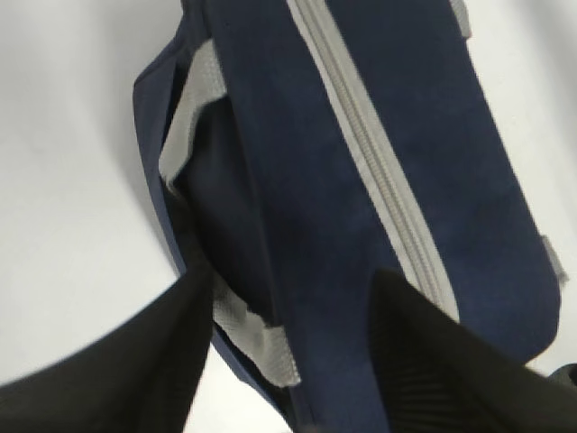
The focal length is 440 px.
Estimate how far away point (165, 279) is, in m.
0.345
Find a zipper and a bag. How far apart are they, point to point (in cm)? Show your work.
Zipper: pixel (395, 203), depth ≈ 13.2 cm
Bag: pixel (321, 148), depth ≈ 12.9 cm
Offset in the image plane ≈ 2.7 cm
Depth offset = 13.2 - 12.9 = 0.3 cm
Distance = √(offset in the image plane² + depth offset²) = √(2.7² + 0.3²) = 2.7 cm
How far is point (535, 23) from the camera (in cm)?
47.7
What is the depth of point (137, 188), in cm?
34.3
